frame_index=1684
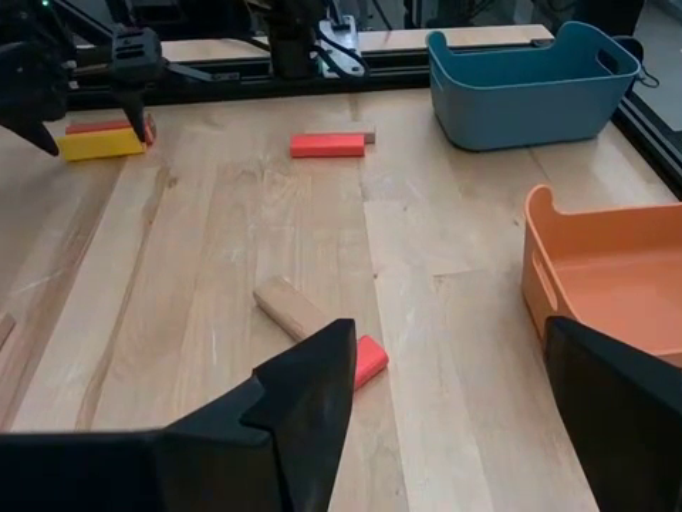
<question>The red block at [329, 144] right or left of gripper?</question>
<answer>Left.</answer>
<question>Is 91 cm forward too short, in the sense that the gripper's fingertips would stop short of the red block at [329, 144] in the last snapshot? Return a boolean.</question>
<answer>False</answer>
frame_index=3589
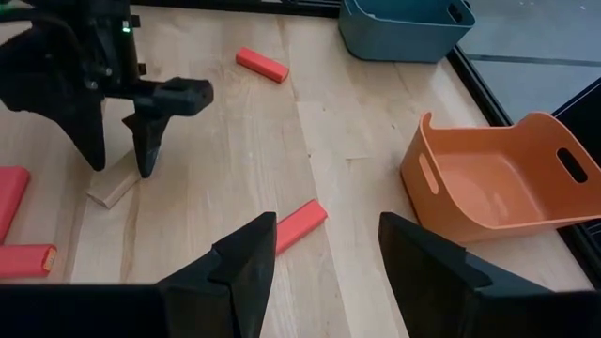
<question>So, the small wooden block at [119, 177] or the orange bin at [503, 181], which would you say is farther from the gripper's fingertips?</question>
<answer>The orange bin.</answer>
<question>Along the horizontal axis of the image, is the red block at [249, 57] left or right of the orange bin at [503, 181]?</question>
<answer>Left.</answer>
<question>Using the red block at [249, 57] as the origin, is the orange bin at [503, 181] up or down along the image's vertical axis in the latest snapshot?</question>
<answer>Down.</answer>
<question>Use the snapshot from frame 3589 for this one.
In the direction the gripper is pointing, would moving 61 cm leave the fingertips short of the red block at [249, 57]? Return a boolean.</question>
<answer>False</answer>
